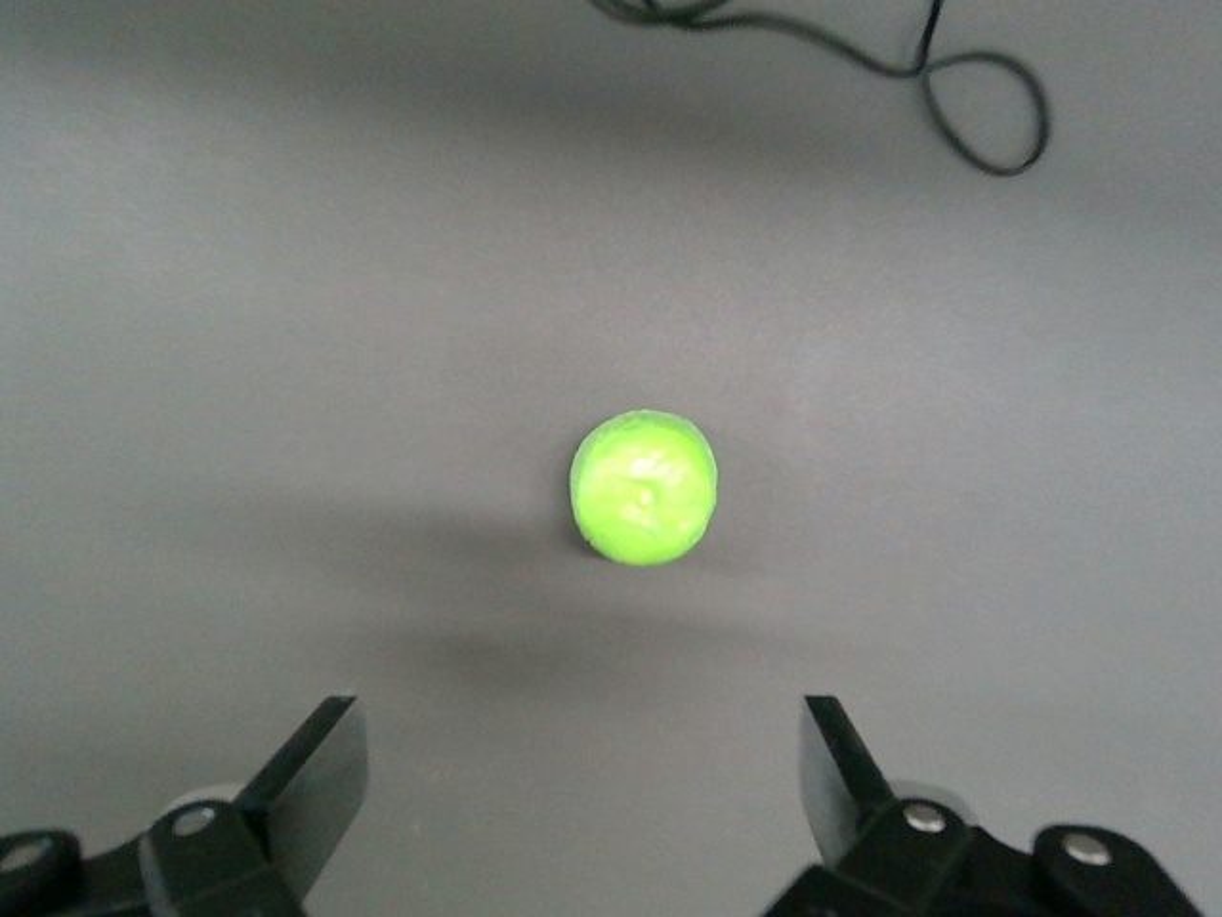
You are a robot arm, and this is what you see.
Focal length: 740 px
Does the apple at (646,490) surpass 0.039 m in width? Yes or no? yes
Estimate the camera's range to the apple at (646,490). 32.4 cm from the camera.
